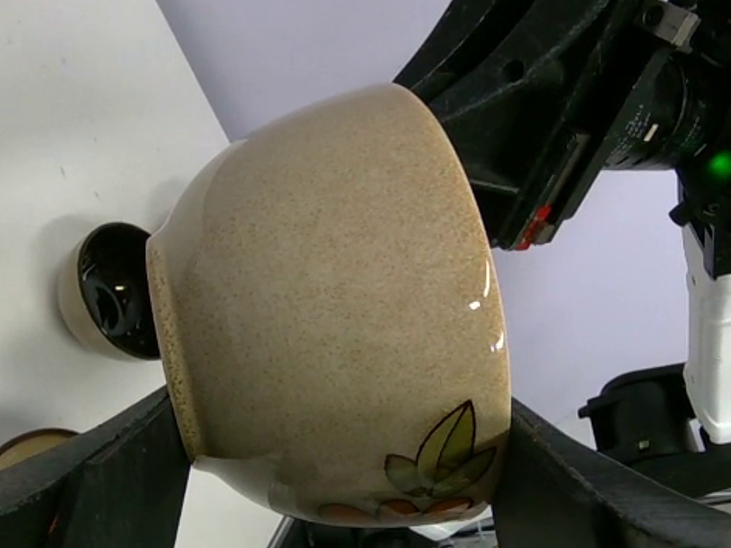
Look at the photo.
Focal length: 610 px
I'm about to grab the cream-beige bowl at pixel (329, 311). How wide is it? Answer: approximately 68 millimetres
